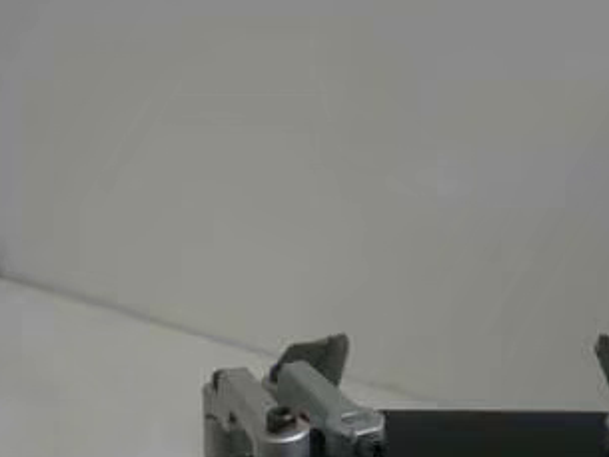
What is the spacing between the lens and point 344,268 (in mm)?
560

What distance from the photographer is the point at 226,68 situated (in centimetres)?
56.5

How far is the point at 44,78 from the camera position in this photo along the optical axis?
24.19 inches

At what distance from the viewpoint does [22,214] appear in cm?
64.1

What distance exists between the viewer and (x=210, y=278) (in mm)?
599

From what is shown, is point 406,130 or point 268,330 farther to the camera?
point 268,330

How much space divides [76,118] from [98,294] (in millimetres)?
153

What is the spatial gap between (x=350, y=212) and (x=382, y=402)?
0.16 metres

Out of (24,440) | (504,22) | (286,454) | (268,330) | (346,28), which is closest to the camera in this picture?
(286,454)

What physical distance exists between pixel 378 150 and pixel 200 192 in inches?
6.19

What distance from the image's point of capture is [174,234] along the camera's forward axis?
602 mm

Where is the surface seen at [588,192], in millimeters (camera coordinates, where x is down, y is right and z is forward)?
(-28, 220, 484)

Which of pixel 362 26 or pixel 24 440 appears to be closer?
pixel 24 440

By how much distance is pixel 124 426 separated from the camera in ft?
1.50

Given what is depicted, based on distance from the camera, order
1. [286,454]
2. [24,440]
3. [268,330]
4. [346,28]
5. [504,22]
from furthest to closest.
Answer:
[268,330]
[346,28]
[504,22]
[24,440]
[286,454]

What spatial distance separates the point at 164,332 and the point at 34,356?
103 millimetres

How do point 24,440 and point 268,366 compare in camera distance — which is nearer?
point 24,440

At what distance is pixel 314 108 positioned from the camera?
0.55 meters

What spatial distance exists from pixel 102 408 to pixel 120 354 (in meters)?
0.07

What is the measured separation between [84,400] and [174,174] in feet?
0.65

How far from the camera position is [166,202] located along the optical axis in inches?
23.58

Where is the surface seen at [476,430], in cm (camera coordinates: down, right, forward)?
(4.8, 4.1, 15.5)

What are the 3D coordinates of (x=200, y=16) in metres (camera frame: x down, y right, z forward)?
(-0.174, -0.082, 0.565)
